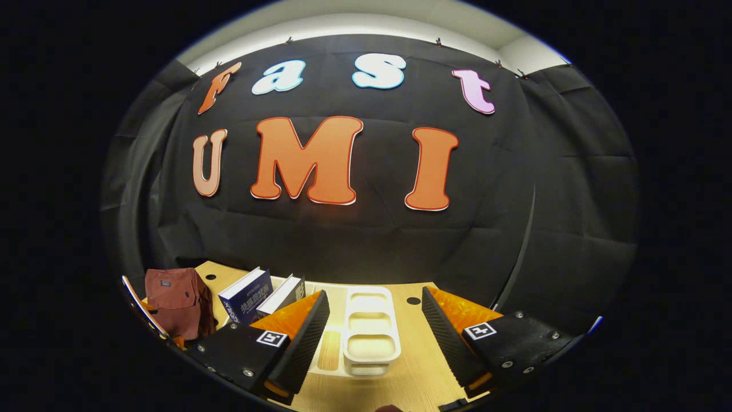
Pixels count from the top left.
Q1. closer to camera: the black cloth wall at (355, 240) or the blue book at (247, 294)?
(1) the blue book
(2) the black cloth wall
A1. (1) the blue book

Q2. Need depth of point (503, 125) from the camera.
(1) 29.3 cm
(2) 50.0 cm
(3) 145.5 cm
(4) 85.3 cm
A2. (2) 50.0 cm

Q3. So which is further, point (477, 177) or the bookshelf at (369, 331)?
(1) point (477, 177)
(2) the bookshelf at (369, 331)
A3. (1) point (477, 177)

